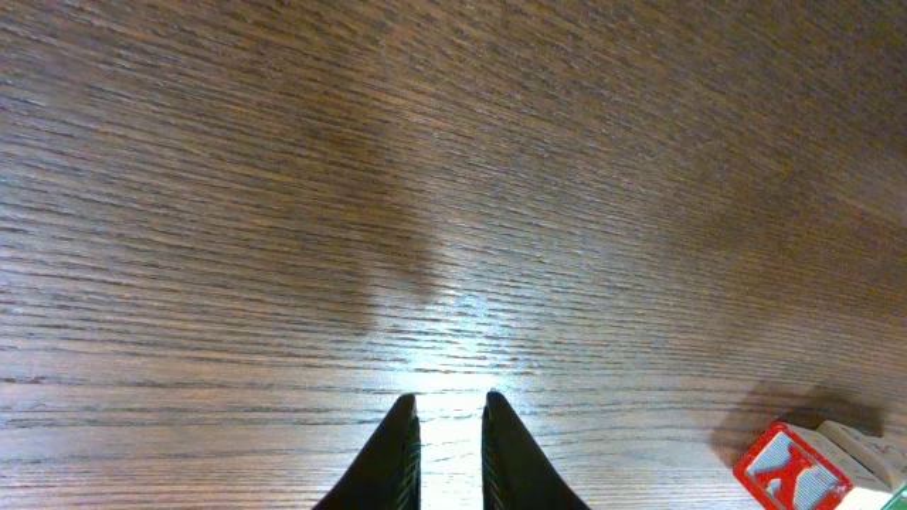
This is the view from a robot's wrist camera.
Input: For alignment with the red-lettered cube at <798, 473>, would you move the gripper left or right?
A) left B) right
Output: B
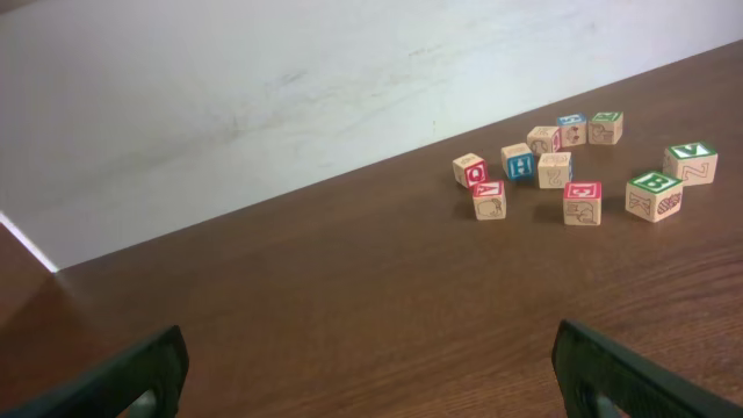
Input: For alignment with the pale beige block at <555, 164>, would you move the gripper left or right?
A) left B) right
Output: B
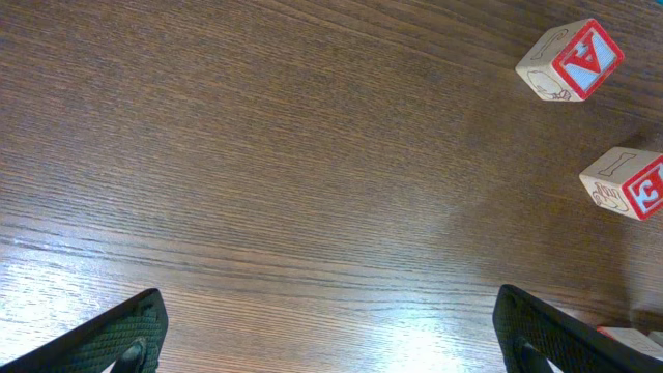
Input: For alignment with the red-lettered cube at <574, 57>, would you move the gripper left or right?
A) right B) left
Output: A
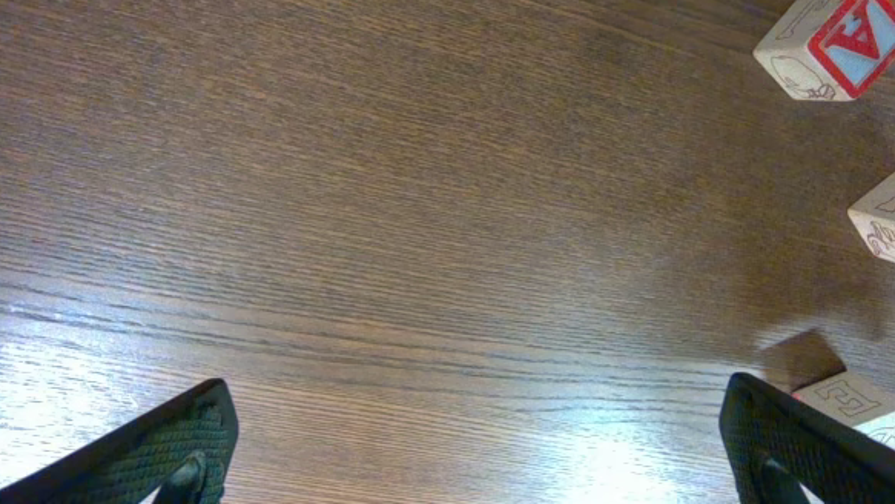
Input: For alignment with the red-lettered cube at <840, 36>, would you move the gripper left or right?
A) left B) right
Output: B
